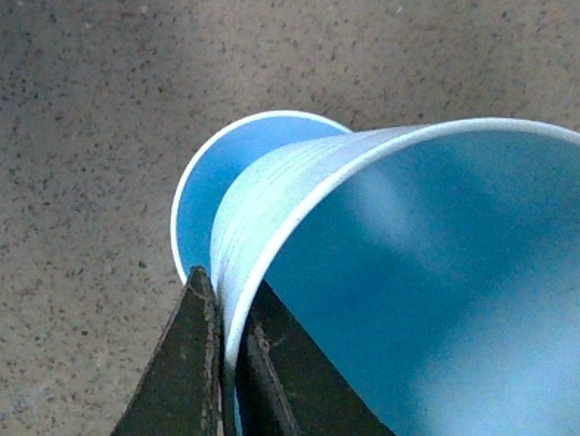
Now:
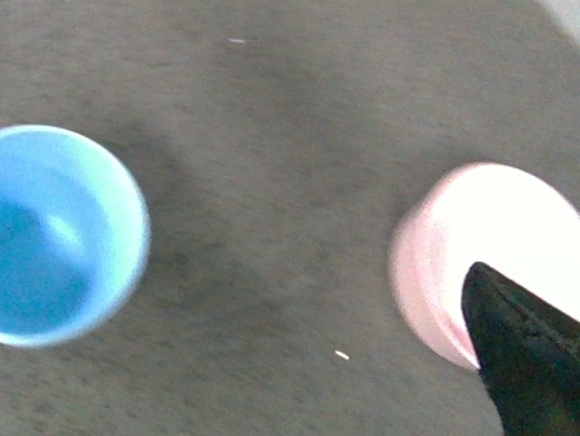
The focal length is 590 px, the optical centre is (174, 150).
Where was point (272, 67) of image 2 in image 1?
[559, 53]
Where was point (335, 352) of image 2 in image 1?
hidden
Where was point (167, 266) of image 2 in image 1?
hidden
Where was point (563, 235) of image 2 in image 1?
out of view
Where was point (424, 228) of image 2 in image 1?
out of view
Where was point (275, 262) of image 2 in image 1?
hidden
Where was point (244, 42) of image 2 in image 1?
[530, 16]
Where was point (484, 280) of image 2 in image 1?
on the gripper
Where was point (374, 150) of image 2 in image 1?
out of view
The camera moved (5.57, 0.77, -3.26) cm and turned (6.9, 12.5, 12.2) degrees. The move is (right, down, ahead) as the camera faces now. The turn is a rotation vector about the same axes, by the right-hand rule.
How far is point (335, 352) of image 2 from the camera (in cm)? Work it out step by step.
Match in image 1: hidden, so can't triangulate
Estimated depth ≈ 31.9 cm
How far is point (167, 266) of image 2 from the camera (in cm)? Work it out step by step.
Match in image 1: hidden, so can't triangulate
Estimated depth ≈ 31.0 cm
